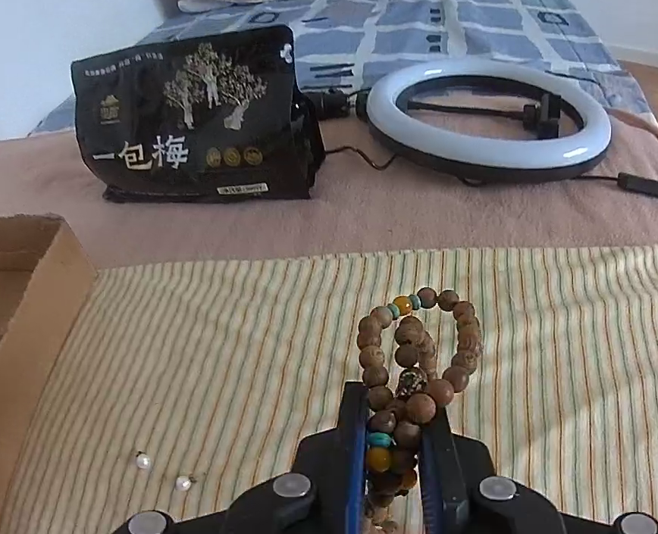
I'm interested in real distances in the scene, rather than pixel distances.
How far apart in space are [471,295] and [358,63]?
0.46 m

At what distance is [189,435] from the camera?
0.861 feet

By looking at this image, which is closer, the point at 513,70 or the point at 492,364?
the point at 492,364

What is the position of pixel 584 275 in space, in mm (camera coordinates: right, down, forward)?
(178, 5, 293)

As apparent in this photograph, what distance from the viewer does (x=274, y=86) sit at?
0.35 meters

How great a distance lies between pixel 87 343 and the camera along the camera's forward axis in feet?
1.06

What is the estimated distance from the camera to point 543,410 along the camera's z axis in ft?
0.77

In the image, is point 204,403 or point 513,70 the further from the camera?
point 513,70

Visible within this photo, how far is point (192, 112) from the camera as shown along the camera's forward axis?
1.235 ft

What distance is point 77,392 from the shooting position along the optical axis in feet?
0.96

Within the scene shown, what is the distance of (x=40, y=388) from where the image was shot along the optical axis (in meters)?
0.29

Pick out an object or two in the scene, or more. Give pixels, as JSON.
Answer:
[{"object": "brown bead necklace", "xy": [416, 355]}]

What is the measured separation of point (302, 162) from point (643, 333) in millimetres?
291

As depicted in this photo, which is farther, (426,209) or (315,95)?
(315,95)

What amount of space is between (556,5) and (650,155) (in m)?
0.65

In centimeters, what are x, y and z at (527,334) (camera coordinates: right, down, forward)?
(12.2, 4.2, 27.0)

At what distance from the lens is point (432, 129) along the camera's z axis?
38.0 cm

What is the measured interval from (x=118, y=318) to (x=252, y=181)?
159 mm
